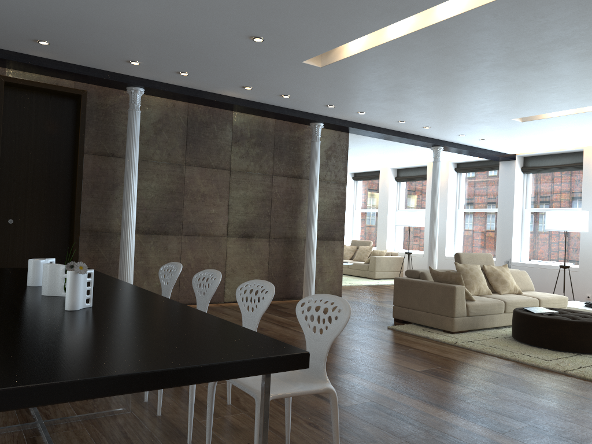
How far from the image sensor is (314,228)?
8.27m

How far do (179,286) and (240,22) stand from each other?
4004 mm

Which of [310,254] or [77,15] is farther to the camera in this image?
[310,254]

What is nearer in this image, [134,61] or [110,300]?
[110,300]

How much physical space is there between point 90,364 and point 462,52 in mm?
4727

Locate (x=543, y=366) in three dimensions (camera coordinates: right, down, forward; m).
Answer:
(2.27, 1.32, 4.69)

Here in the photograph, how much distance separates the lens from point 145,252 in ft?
23.0

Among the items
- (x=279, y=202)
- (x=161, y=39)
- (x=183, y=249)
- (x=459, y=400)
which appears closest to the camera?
(x=459, y=400)

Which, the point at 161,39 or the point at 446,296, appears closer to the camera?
the point at 161,39

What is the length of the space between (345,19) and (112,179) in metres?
3.87

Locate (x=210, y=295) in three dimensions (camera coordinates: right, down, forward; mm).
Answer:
(-611, 524, 3671)

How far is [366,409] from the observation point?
3378 mm

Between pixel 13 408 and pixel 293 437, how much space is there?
1.87 metres

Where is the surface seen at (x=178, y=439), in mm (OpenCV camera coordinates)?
(-634, 1176, 2777)

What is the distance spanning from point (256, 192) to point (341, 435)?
213 inches

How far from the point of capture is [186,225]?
7354 millimetres

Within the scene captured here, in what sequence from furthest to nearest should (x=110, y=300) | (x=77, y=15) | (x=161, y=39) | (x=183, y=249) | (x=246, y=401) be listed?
(x=183, y=249)
(x=161, y=39)
(x=77, y=15)
(x=246, y=401)
(x=110, y=300)

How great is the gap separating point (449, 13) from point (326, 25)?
105 cm

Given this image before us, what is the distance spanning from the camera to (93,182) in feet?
21.7

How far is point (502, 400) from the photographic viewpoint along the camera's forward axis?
12.2 ft

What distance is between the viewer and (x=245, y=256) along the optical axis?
7904 millimetres

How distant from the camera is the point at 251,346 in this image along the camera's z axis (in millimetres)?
1867

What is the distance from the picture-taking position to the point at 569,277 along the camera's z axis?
10092mm
